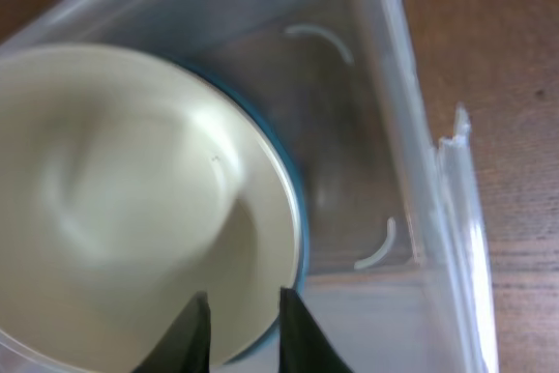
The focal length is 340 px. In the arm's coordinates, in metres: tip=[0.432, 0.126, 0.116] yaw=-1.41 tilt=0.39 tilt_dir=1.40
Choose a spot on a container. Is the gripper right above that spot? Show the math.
Container: pixel (311, 57)
Where the gripper would land: (309, 184)
Error right in the picture ≈ -0.004 m
Error up in the picture ≈ 0.074 m
Picture right, in the arm's axes = (cos(yaw), sin(yaw)) = (cos(-1.41), sin(-1.41)) = (0.160, -0.987)
Picture up, in the arm's axes = (-sin(yaw), cos(yaw)) = (0.987, 0.160)
Move = error right × picture right + error up × picture up = -0.004 × (0.160, -0.987) + 0.074 × (0.987, 0.160) = (0.072, 0.016) m
Target = tip + move = (0.432, 0.126) + (0.072, 0.016) = (0.504, 0.142) m
Length of the move = √(0.072² + 0.016²) = 0.074 m
Lined up (within 0.02 m)? 0.074 ≥ 0.02, so no
